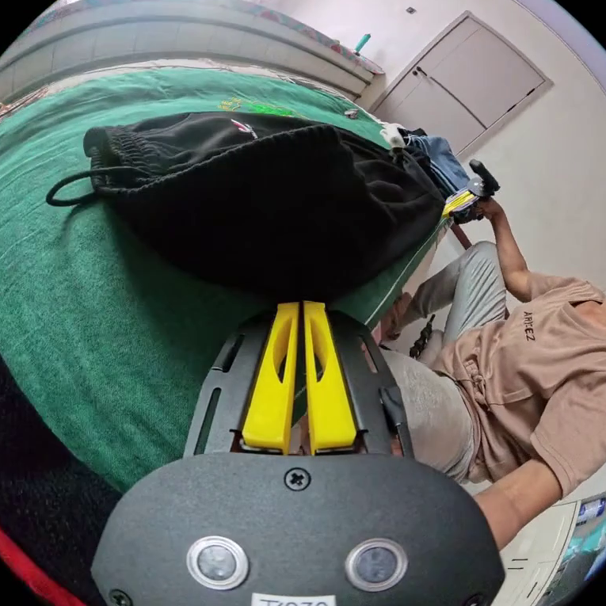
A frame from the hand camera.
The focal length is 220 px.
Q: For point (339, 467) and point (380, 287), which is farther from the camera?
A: point (380, 287)
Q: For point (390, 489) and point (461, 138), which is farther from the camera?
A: point (461, 138)
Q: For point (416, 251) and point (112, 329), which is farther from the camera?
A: point (416, 251)
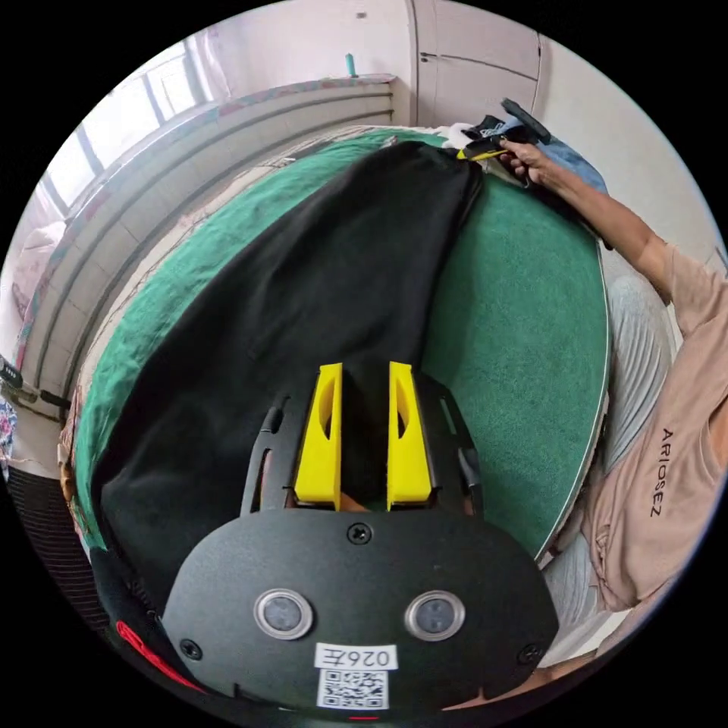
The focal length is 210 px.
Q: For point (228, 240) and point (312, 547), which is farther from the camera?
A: point (228, 240)
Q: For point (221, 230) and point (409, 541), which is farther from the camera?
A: point (221, 230)
